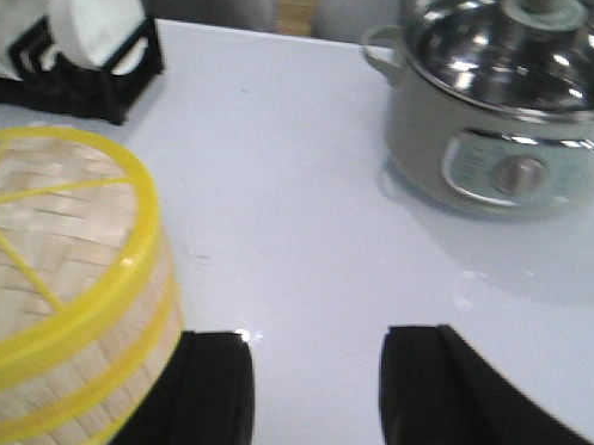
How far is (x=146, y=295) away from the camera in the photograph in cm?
40.0

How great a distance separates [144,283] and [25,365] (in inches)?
3.34

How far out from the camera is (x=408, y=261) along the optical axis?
55.2 cm

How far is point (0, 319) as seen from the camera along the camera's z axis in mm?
341

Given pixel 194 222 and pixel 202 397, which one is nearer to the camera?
pixel 202 397

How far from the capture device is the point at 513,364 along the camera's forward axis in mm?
480

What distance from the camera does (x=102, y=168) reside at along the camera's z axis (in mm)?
430

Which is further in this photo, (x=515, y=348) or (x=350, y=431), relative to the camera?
(x=515, y=348)

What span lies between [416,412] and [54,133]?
43.7 cm

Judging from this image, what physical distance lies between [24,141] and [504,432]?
17.63 inches

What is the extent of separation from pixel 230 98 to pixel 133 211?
0.35m

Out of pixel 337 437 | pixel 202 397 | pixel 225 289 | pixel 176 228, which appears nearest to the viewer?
pixel 202 397

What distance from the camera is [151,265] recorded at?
1.302 feet

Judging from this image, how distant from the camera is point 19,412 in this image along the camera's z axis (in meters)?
0.36

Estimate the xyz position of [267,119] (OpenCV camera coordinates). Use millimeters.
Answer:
(-35, -122, 694)

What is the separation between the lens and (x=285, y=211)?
0.59 metres

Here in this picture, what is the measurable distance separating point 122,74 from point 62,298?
39.1cm

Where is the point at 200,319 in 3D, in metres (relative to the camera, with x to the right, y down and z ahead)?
(-0.084, 0.084, 0.512)

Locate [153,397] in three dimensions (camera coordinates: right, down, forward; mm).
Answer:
(-22, 27, 91)

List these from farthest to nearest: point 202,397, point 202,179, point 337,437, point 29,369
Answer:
1. point 202,179
2. point 337,437
3. point 29,369
4. point 202,397

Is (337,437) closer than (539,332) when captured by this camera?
Yes

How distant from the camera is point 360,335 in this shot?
499mm

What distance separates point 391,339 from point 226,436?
0.130ft
